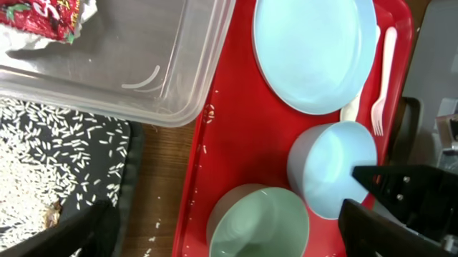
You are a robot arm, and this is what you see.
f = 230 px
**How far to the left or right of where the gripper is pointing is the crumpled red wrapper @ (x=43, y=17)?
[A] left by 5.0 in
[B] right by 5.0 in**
[A] left by 5.0 in

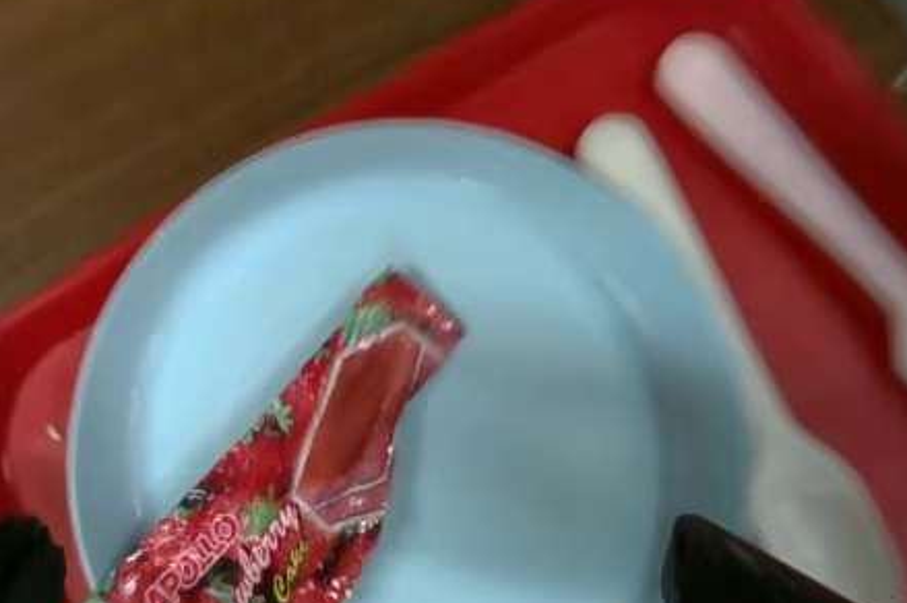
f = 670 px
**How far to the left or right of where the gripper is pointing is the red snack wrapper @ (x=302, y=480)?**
Left by 0.6 in.

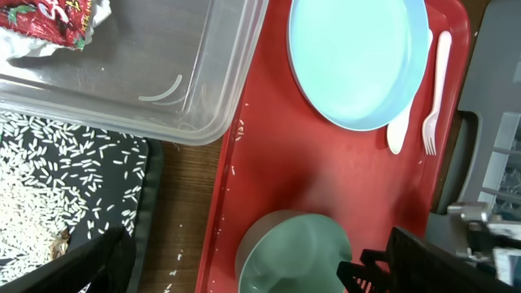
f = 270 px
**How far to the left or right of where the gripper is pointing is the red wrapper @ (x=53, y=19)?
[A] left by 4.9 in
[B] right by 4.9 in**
[A] left by 4.9 in

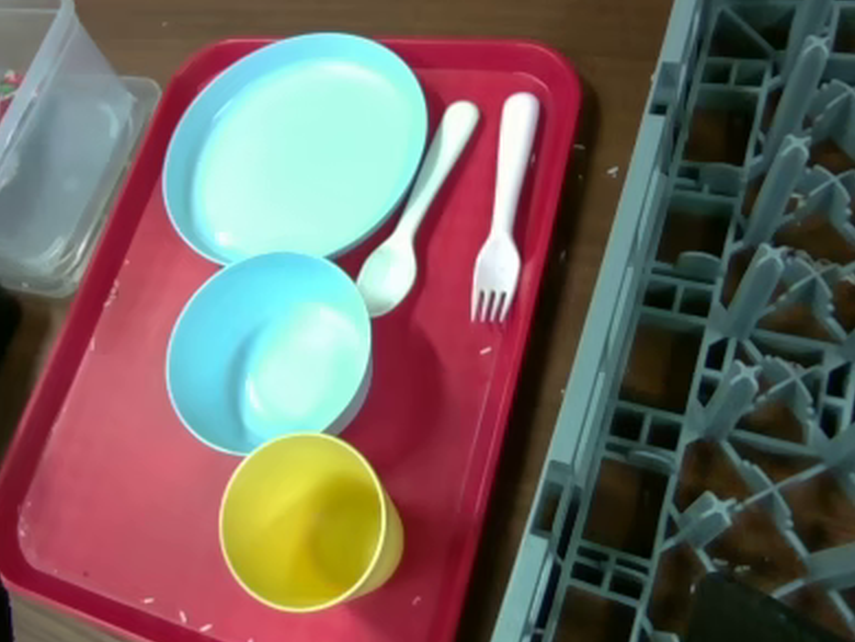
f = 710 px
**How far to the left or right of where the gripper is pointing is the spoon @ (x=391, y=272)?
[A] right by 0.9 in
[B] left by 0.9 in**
[A] right by 0.9 in

